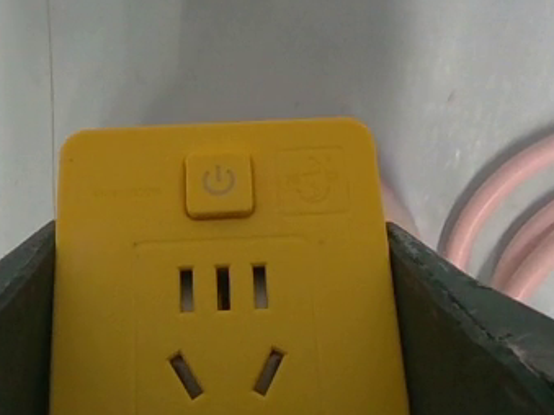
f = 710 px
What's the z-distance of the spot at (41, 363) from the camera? 0.115 m.
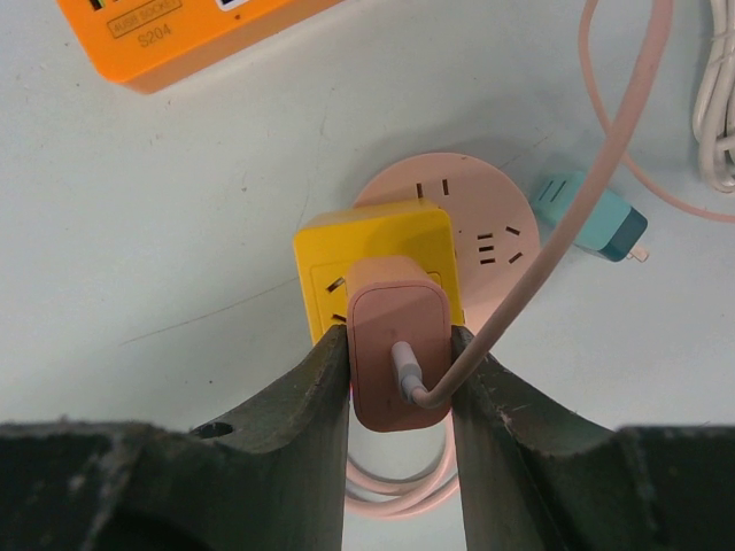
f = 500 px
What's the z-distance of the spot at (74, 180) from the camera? 0.265 m.
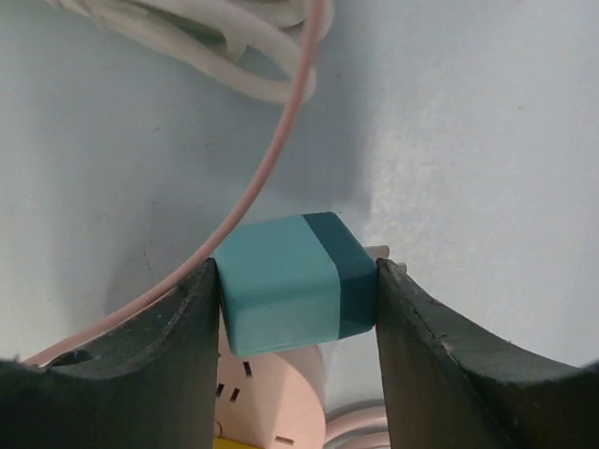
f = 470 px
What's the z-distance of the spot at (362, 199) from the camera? 0.181 m.
